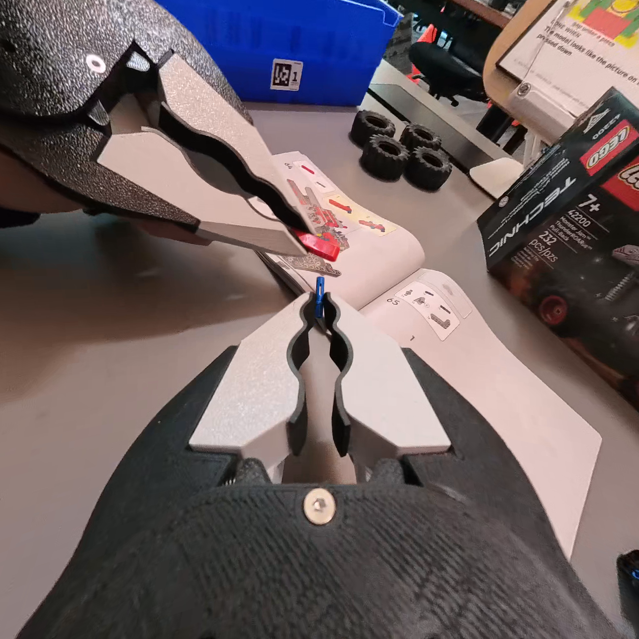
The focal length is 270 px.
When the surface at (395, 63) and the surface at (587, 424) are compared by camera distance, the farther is the surface at (395, 63).
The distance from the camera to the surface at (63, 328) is 0.150 metres.
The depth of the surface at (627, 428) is 0.222 metres.
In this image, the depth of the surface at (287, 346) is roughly 0.094 metres.
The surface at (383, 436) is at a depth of 0.066 metres.
